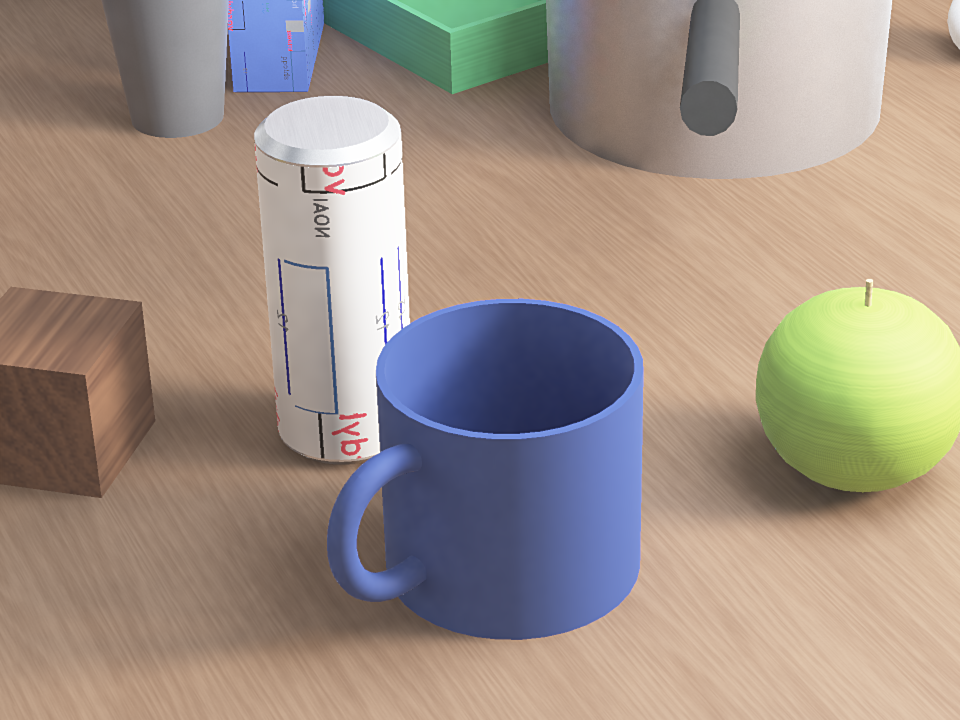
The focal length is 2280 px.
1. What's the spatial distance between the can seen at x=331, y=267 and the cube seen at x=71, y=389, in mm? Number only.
106
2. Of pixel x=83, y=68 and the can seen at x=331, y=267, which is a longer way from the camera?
pixel x=83, y=68
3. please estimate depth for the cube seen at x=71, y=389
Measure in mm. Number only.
837
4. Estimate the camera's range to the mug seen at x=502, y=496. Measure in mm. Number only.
751
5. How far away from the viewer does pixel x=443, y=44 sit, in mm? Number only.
1152
